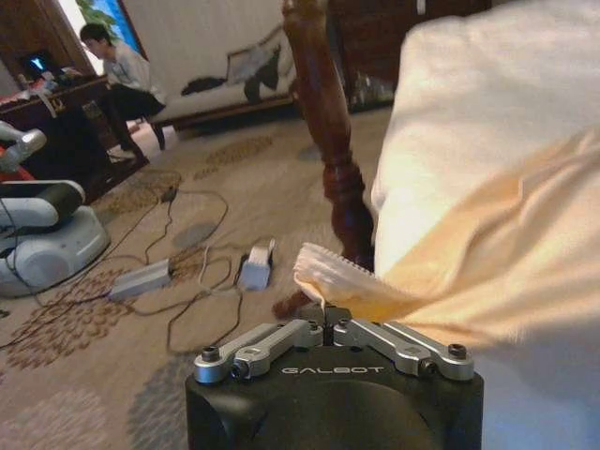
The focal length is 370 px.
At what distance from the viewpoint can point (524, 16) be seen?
4.164 feet

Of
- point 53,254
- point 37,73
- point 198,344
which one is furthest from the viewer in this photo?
point 37,73

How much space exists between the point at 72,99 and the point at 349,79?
2212 mm

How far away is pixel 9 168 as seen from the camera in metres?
1.998

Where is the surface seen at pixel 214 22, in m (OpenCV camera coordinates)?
(-0.881, -2.096, 3.693)

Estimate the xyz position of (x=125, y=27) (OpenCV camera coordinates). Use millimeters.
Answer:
(-2016, -2311, 4177)

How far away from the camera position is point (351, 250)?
96.0 centimetres

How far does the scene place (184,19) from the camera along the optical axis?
3753 mm

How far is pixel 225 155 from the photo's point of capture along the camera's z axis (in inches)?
118.70

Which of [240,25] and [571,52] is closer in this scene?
[571,52]

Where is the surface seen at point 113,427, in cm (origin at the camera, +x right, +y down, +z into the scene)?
(-52.4, 55.0, 102.0)

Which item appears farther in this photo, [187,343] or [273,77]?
[273,77]

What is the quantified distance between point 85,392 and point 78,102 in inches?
97.48

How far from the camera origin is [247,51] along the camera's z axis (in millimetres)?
3667

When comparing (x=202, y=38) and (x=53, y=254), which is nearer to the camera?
(x=53, y=254)

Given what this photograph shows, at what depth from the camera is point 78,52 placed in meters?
4.198

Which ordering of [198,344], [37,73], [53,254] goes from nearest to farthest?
[198,344] → [53,254] → [37,73]

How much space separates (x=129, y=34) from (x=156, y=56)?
0.371 meters

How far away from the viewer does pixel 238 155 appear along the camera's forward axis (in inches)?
115.20

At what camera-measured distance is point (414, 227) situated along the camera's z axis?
0.380m

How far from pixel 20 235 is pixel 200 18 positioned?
9.598 ft

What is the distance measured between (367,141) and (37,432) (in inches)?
85.63

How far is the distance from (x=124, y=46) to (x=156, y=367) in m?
3.078
